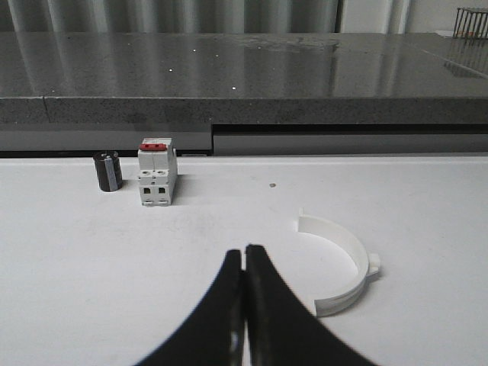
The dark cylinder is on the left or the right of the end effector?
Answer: left
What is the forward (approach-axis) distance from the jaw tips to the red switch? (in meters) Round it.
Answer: 0.32
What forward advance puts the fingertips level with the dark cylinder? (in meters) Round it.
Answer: 0.35
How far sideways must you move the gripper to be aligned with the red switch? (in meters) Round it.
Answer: left 0.11
